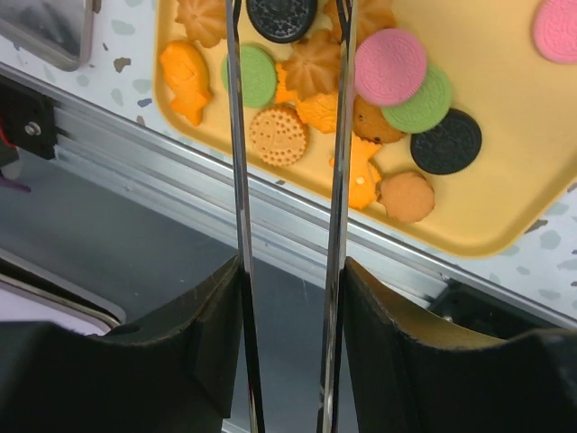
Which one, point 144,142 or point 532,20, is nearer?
point 532,20

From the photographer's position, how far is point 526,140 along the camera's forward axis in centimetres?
23.4

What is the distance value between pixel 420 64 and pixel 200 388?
211 mm

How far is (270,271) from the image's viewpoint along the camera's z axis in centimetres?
37.6

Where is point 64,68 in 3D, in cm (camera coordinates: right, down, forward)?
(-19.9, -13.2, 30.1)

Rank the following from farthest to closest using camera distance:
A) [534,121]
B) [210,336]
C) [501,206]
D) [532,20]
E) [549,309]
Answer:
[549,309] > [501,206] > [534,121] > [532,20] > [210,336]

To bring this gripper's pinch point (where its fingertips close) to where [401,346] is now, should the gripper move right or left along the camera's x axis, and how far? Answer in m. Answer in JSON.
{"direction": "right", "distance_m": 0.021}

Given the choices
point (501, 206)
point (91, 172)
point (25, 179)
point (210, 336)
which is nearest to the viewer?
point (210, 336)

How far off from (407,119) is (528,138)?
0.274ft

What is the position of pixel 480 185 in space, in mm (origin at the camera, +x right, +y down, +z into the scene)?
(136, -27, 260)

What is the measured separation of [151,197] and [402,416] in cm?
34.7

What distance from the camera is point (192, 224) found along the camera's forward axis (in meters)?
0.370

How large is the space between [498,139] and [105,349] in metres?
0.263

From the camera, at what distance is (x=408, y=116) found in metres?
0.227

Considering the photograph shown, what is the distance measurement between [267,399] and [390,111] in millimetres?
470

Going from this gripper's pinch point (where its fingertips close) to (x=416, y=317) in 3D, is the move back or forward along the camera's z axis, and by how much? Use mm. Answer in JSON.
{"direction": "back", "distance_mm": 67}

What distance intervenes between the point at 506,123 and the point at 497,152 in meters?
0.021

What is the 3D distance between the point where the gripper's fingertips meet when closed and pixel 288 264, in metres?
0.215

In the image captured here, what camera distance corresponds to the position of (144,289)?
1.517 ft

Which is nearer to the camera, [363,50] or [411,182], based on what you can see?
[363,50]

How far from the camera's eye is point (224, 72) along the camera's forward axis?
263 millimetres

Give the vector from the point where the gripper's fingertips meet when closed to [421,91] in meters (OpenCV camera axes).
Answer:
(0.080, -0.100, 0.072)

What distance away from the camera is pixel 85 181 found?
1.253 feet

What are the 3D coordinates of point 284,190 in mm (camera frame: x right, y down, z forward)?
(-10, -28, 317)

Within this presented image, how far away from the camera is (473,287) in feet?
1.041

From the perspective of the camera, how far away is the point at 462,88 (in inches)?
8.97
